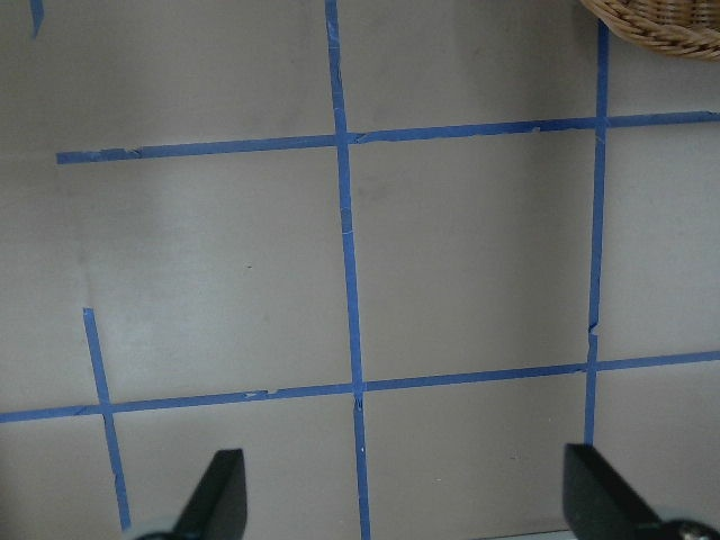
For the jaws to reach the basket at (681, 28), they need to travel 24.1 cm to the right, 22.5 cm up and 28.3 cm forward.
